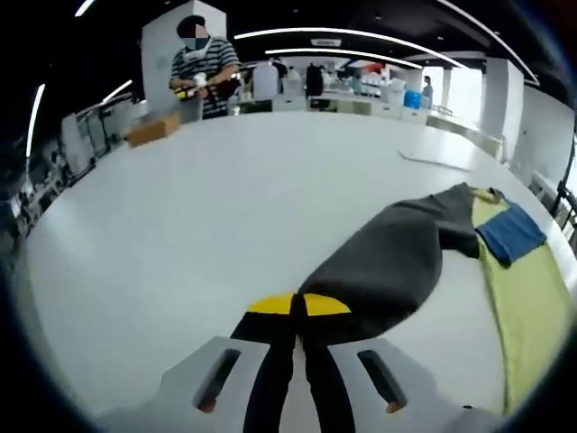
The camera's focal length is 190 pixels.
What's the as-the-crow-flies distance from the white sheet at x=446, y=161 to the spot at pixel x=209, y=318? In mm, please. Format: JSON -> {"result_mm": 634}
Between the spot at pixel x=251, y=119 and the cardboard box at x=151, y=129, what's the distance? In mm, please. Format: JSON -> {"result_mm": 512}
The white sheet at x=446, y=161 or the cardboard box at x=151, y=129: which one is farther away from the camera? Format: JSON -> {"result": "cardboard box"}
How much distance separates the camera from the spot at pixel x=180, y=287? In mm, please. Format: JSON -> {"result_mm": 174}
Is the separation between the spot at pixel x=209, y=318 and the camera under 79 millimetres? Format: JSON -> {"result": false}
